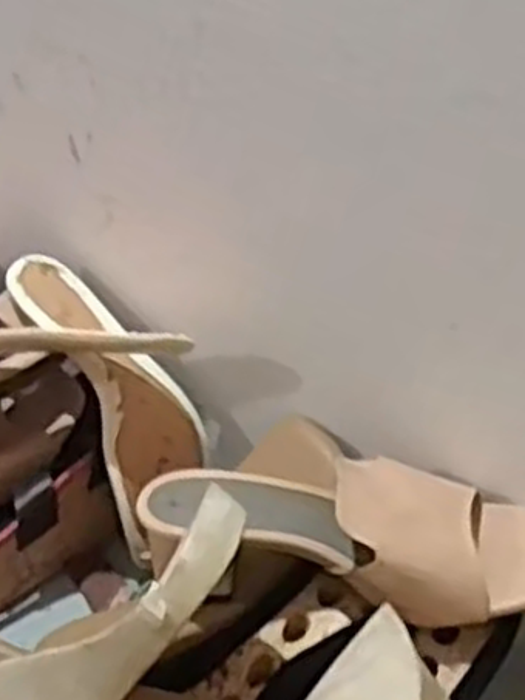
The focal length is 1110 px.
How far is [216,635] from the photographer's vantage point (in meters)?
0.639

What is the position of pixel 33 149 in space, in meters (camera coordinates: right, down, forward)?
(-0.155, -0.135, 0.756)

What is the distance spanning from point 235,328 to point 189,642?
0.678ft

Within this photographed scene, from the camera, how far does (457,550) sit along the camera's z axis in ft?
1.944

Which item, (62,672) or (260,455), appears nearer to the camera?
(62,672)

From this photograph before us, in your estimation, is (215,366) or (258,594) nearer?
(258,594)

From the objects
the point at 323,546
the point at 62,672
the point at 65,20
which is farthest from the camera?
the point at 65,20

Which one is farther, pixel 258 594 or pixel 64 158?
pixel 64 158

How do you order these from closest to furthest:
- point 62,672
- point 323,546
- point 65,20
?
point 62,672 < point 323,546 < point 65,20

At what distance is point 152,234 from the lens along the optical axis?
733mm

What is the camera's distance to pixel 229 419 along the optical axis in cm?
78.2

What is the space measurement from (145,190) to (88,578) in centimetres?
25.8

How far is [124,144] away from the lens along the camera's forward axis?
71.1 cm

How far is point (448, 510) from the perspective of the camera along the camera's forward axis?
616 millimetres

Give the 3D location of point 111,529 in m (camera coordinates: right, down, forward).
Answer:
(-0.101, 0.119, 0.732)

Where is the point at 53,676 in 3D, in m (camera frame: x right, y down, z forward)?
(-0.104, 0.162, 0.535)

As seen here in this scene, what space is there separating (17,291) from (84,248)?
0.180 feet

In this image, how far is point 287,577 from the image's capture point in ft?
2.149

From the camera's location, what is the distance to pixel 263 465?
2.343 ft

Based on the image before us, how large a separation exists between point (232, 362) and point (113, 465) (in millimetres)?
107

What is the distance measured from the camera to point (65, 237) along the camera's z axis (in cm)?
77.0

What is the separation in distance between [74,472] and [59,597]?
93 mm

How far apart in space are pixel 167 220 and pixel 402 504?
0.793ft
